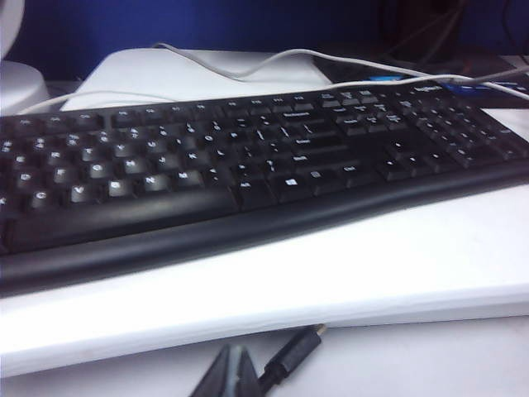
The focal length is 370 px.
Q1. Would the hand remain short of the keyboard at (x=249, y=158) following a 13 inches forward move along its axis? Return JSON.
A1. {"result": false}

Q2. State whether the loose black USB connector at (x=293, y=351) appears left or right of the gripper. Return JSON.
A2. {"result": "right"}

